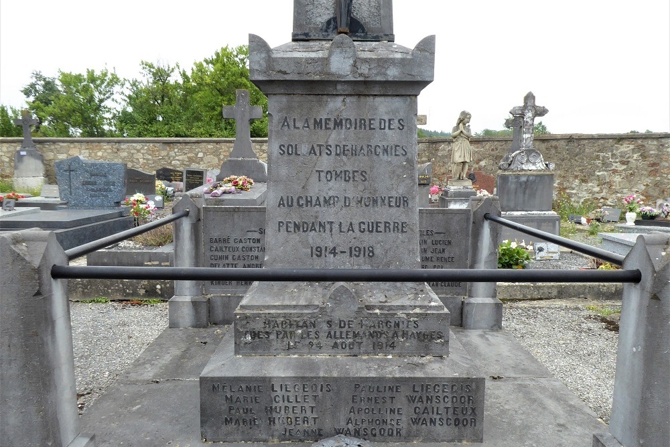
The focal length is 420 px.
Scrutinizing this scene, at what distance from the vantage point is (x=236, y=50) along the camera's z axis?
31031 mm

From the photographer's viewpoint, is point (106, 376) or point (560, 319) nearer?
point (106, 376)

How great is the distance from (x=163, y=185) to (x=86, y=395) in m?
13.0

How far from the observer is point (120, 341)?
14.1 ft

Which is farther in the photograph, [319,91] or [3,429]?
[319,91]

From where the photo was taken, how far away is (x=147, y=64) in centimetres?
3081

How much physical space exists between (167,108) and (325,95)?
98.9 feet

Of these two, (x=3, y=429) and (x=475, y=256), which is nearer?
(x=3, y=429)

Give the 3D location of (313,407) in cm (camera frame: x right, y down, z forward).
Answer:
(-12, 98, 222)

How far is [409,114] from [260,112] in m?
10.2

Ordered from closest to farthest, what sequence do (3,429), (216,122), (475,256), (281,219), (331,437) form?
(3,429) → (331,437) → (281,219) → (475,256) → (216,122)

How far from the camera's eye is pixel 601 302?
5.63 m

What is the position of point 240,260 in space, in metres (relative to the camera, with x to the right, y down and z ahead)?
(-0.99, 0.39, 4.36)

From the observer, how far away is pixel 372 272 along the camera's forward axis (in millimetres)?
1732

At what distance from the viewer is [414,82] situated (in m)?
2.41

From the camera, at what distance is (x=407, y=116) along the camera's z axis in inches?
99.5

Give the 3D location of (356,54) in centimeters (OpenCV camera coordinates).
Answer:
(12, -96, 237)

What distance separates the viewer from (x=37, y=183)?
1775 centimetres

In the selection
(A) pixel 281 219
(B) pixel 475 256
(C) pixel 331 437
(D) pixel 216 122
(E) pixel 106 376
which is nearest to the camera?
(C) pixel 331 437

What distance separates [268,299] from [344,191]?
31.4 inches

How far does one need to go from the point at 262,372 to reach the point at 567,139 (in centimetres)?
1747

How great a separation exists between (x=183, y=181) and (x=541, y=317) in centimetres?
1253

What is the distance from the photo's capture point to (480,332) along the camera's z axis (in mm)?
4211
